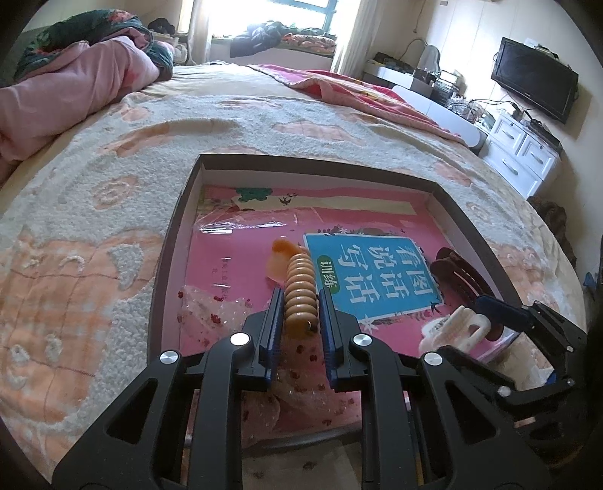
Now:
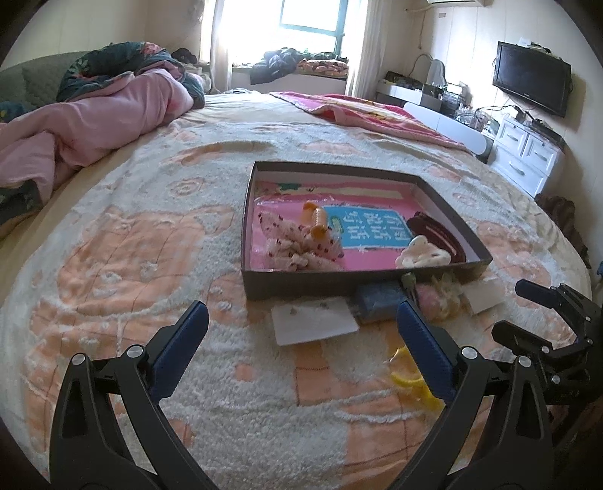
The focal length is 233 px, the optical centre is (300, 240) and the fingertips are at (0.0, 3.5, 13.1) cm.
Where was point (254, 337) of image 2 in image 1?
out of view
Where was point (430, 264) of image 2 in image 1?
[472, 349]
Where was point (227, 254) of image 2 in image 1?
[144, 338]
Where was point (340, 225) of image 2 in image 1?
[334, 275]
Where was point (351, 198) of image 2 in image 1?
[347, 217]
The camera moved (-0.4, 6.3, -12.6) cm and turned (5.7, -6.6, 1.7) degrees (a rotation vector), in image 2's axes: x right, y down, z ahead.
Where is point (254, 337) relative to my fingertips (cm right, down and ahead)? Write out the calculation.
Match in image 1: out of view, so can't triangulate
Depth by eye ≈ 17.0 cm
Right of the camera ≈ -3.7 cm
Down from the camera ≈ 7.6 cm
From the fingertips = (right, down, depth) − fingertips = (-3.7, 7.6, 17.0) − (0.0, 3.5, 13.1) = (-3.7, 4.1, 3.9) cm
Between the fingers? no
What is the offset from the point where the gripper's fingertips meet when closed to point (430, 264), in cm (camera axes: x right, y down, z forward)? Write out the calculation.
Match in image 1: (472, 349)
Lens distortion: too large to triangulate
Depth by eye ≈ 22.1 cm
Right of the camera ≈ 13.9 cm
Down from the camera ≈ 2.6 cm
From the fingertips = (right, down, depth) − fingertips = (13.9, 2.6, 22.1) − (0.0, 3.5, 13.1) = (13.9, -0.9, 9.0) cm
Between the fingers? no
